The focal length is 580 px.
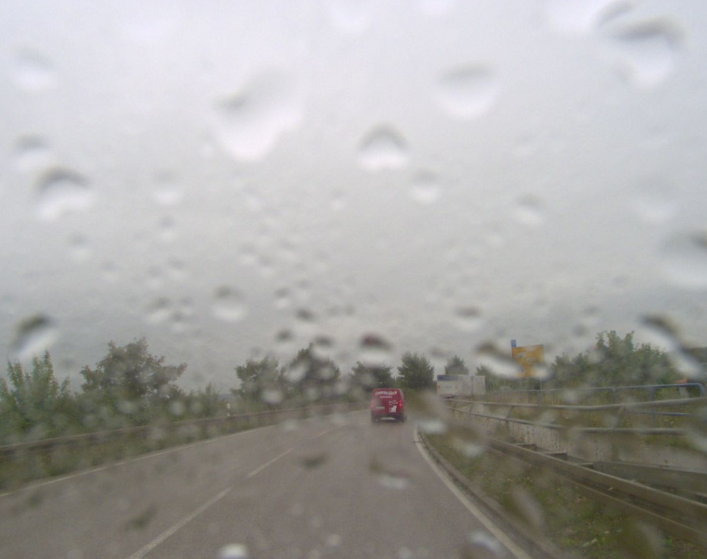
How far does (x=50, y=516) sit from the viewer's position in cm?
696

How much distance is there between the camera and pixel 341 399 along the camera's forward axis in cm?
6246

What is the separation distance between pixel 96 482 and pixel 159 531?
192 inches

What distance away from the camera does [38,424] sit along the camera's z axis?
63.4 feet

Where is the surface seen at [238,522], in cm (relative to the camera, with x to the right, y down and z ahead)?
(-140, 288, 653)

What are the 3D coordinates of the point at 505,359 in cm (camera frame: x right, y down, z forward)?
(1874, 991, 7186)

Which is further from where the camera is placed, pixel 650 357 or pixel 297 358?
pixel 297 358

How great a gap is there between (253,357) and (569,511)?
131 feet

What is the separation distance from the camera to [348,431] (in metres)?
23.2

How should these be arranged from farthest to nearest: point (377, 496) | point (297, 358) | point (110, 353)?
point (297, 358), point (110, 353), point (377, 496)

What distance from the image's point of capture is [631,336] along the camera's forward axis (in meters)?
34.6

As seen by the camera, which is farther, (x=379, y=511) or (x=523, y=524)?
(x=379, y=511)

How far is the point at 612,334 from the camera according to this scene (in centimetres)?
3580

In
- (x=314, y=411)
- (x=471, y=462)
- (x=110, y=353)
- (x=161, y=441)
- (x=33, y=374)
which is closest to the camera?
(x=471, y=462)

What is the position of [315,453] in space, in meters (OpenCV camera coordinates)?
(-1.01, 4.50, 14.67)

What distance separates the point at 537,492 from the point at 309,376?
50.9 meters

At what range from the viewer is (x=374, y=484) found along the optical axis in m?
9.29

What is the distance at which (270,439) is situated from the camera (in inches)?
777

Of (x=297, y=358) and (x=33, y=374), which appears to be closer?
(x=33, y=374)

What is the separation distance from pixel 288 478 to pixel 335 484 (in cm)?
117

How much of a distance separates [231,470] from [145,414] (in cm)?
1315

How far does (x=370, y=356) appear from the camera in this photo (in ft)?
252

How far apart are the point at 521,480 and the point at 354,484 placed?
287cm
